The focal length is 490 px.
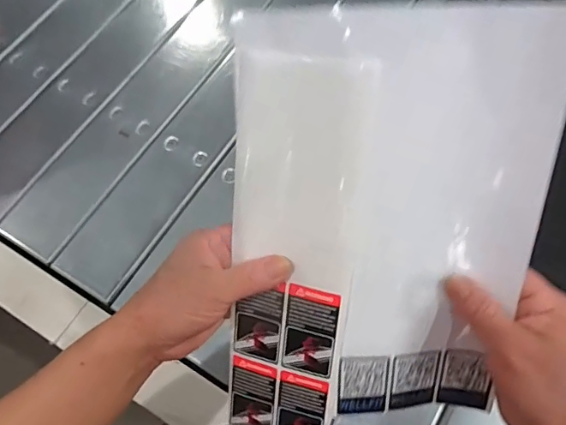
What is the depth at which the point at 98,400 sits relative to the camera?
0.302 metres

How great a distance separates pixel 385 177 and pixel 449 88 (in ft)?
0.187

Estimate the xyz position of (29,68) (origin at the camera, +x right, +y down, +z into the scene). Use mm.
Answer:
(-396, -222, 786)

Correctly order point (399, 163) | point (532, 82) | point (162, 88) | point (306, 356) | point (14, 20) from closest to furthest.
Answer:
point (532, 82)
point (399, 163)
point (306, 356)
point (162, 88)
point (14, 20)

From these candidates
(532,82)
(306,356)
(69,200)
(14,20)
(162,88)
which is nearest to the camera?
(532,82)

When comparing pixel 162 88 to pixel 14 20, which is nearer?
pixel 162 88

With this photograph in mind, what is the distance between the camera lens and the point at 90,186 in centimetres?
66.7

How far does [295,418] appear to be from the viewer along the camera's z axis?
0.342 m

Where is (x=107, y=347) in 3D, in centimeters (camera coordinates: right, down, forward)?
(-10.6, 8.3, 29.5)

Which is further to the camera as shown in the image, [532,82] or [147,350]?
[147,350]

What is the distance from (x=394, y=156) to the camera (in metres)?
0.273

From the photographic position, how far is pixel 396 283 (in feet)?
0.996

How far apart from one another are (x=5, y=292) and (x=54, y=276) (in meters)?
0.058

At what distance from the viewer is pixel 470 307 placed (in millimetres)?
292

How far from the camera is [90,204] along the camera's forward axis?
0.663m

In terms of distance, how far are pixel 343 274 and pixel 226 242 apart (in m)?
0.078

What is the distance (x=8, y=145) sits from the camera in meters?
0.730

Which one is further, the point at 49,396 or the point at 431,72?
the point at 49,396

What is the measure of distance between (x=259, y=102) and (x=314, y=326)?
0.143 metres

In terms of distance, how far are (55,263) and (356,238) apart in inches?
19.41

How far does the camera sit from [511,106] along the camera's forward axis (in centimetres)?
25.1

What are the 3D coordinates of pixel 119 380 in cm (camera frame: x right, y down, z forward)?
(-10.3, 10.6, 30.4)

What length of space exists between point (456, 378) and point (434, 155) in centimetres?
16.6
